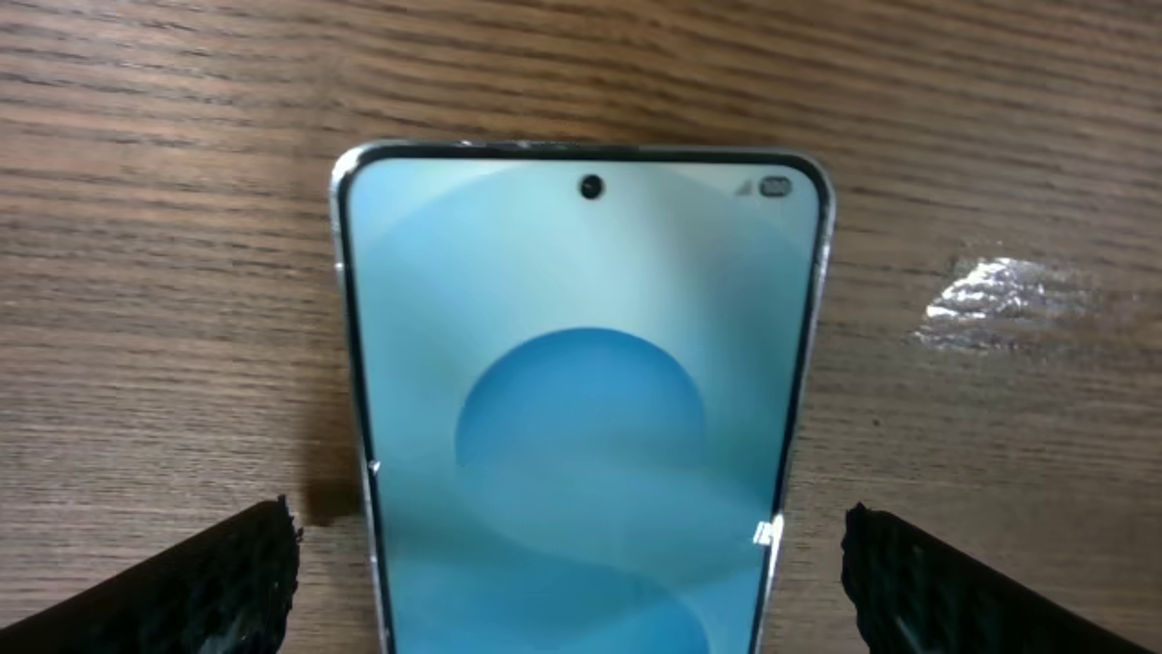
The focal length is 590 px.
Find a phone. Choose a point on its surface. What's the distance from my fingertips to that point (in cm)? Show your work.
Where the fingertips would meet: at (575, 537), depth ≈ 9.5 cm
Phone: at (583, 280), depth ≈ 8.4 cm
Forward = object depth - fingertip depth = 8.4 - 9.5 = -1.1 cm
Right of the fingertips ≈ 0.1 cm
Down from the fingertips ≈ -4.1 cm
Distance = √(forward² + right² + down²) = √((-1.1)² + 0.1² + (-4.1)²) = 4.2 cm
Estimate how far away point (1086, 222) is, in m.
0.100
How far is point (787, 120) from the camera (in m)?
0.089
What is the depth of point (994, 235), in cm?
9.9
